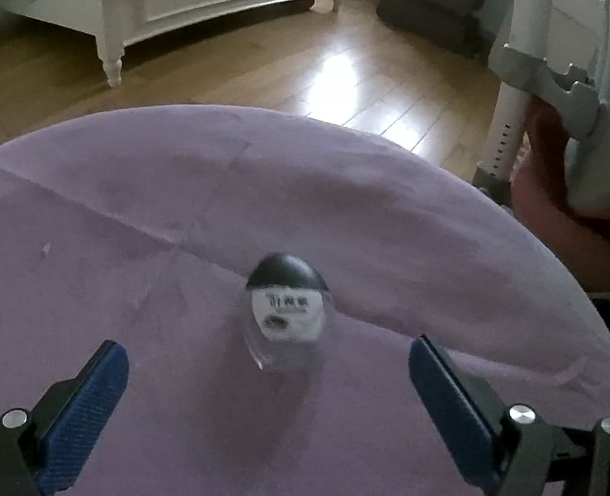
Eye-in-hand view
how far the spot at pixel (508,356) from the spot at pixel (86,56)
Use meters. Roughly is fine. About 1.92 m apart.
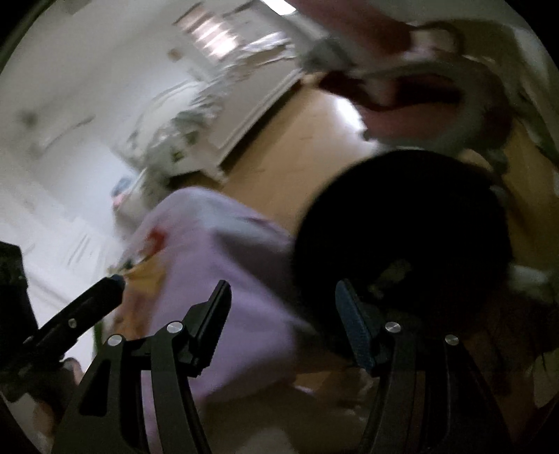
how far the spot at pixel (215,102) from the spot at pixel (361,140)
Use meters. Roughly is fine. About 1.20 m apart.
